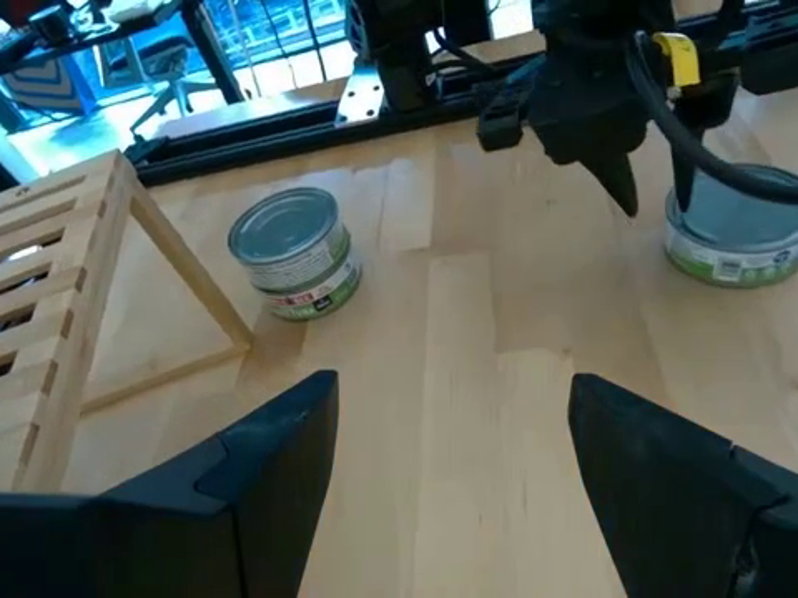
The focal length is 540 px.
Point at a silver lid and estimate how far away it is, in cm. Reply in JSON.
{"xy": [286, 223], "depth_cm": 38.9}
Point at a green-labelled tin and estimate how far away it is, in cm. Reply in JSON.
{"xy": [740, 238], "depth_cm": 31.2}
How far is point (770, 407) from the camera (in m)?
0.27
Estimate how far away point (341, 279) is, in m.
0.40
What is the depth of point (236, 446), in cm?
7.2
